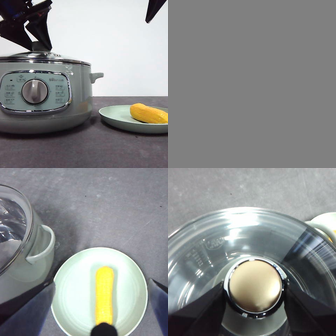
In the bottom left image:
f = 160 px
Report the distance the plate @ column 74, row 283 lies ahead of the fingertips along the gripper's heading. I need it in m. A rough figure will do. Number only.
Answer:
0.19
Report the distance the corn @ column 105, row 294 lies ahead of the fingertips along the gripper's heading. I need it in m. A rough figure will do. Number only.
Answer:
0.14
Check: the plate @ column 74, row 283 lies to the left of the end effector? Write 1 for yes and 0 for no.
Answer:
1
